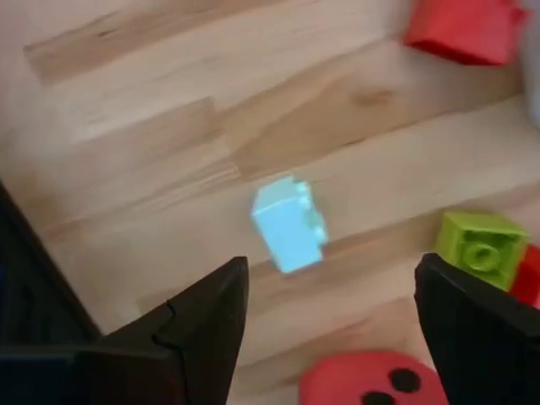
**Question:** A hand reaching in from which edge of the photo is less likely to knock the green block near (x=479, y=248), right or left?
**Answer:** left

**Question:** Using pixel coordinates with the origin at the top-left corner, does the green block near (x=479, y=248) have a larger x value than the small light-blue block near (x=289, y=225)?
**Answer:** yes

